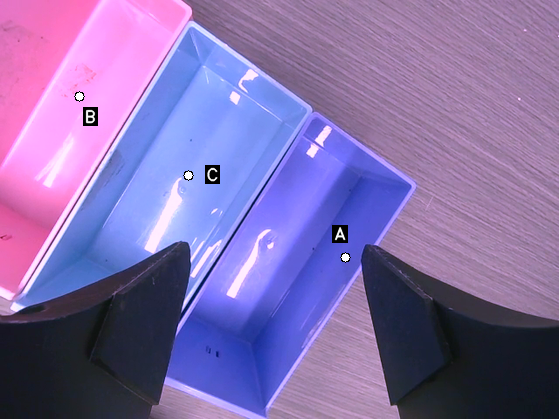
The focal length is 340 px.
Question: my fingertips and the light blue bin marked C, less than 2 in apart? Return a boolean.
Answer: false

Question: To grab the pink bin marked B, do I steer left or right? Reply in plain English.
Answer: The answer is left.

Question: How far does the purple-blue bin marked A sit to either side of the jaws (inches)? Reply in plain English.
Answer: For the purple-blue bin marked A: 1.7 in right.

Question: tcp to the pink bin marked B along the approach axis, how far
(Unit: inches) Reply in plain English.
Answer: Approximately 4.6 in.

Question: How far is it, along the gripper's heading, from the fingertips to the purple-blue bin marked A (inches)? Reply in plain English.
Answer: That'd be 1.3 in.

